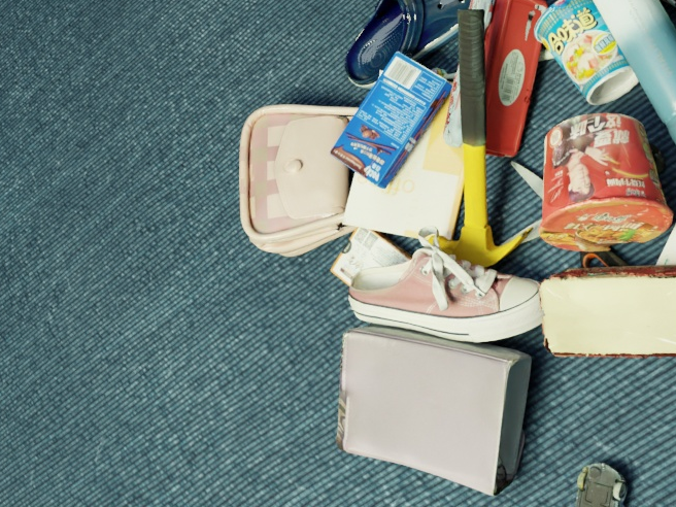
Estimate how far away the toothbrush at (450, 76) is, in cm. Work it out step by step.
Opposite edges: (438, 73), (552, 54)
Actual size parallel to the image plane: about 14.5 cm
Size in the image = sqrt((552 - 438)^2 + (73 - 54)^2) = 116 px
Focal length: about 950 px
Distance from the camera = focal length * actual size / size in the image = 950 * 14.5 / 116 = 118.8 cm
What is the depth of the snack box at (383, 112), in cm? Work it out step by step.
Opposite edges: (426, 67), (357, 172)
Actual size parallel to the image plane: about 15.8 cm
Size in the image = sqrt((426 - 357)^2 + (172 - 67)^2) = 126 px
Distance from the camera = focal length * actual size / size in the image = 950 * 15.8 / 126 = 119.1 cm
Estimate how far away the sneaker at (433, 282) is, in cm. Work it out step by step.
Opposite edges: (351, 280), (542, 318)
Actual size parallel to the image plane: about 21.6 cm
Size in the image = sqrt((542 - 351)^2 + (318 - 280)^2) = 195 px
Distance from the camera = focal length * actual size / size in the image = 950 * 21.6 / 195 = 105.2 cm
